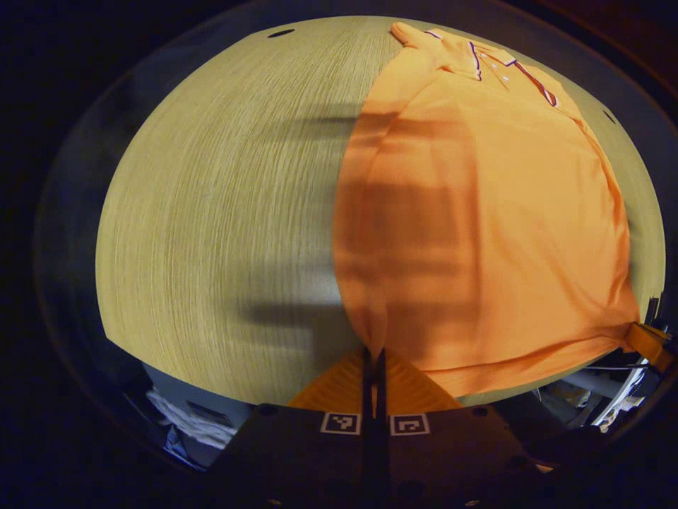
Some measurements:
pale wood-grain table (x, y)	(219, 212)
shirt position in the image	(487, 226)
